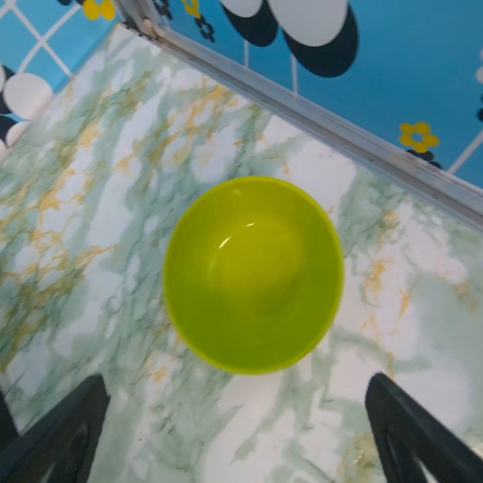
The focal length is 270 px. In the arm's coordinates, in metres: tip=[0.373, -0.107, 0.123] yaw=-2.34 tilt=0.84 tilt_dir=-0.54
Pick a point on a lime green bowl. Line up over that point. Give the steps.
Lime green bowl: at (254, 276)
Spot straight below the gripper: (256, 372)
Error right in the image ~ -0.007 m
Error up in the image ~ 0.060 m
Image right, in the arm's axes = (cos(yaw), sin(yaw)) = (cos(-2.34), sin(-2.34)) = (-0.696, -0.718)
Image up, in the arm's axes = (-sin(yaw), cos(yaw)) = (0.718, -0.696)
Move = error right * image right + error up * image up = -0.007 * (-0.696, -0.718) + 0.060 * (0.718, -0.696) = (0.048, -0.037) m
New position = tip + move = (0.373, -0.107) + (0.048, -0.037) = (0.421, -0.144) m
Length of the move = sqrt(0.048**2 + (-0.037)**2) = 0.061 m
Already lined up (within 0.02 m)? 0.061 >= 0.02, so no
